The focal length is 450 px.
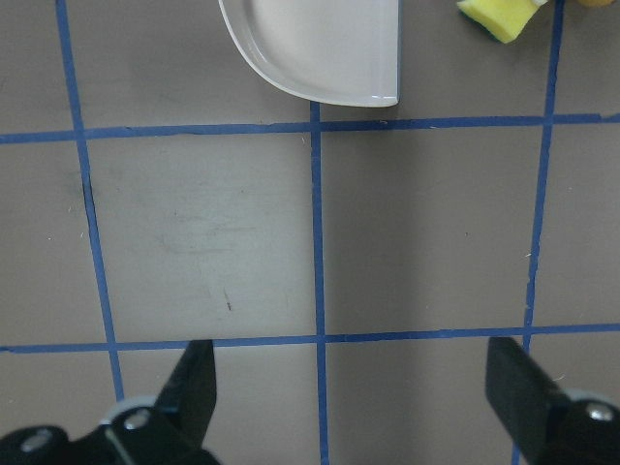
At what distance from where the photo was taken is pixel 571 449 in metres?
0.078

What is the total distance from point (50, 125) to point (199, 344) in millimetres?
413

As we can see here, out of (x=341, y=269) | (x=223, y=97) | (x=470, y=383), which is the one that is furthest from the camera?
(x=470, y=383)

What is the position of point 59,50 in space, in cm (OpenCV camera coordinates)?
(-24.8, -17.3, 43.3)

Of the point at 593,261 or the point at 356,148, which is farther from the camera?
the point at 593,261

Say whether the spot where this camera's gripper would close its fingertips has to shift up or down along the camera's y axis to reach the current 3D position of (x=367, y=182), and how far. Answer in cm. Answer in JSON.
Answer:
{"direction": "up", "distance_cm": 8.9}

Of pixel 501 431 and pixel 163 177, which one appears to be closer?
pixel 163 177

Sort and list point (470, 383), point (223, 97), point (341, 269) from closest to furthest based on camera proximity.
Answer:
point (223, 97)
point (341, 269)
point (470, 383)

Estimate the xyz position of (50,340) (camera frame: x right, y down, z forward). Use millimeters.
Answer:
(-300, 122, 506)

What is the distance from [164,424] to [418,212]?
1.357 ft

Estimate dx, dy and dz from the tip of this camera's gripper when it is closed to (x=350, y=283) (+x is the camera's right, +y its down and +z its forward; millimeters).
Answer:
(23, 18, 338)

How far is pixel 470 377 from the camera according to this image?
529mm

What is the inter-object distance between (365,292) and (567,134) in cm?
26.6

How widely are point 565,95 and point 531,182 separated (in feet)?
0.301

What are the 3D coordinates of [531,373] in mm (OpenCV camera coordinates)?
(55, 37, 116)

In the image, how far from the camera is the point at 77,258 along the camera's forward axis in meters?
0.483

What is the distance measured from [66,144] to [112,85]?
0.077 meters

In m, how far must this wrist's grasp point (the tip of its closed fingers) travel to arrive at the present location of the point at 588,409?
0.077

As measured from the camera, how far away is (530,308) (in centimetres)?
51.0

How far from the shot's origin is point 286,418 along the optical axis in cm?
53.8

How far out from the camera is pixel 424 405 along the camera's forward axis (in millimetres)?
537

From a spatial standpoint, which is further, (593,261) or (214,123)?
(593,261)

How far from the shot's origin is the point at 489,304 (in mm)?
507

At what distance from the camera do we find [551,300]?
50.8cm

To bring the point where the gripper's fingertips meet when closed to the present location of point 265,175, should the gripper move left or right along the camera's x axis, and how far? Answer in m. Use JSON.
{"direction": "left", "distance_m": 0.065}

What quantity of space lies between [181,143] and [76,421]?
355mm

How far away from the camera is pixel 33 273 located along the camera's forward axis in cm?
48.6
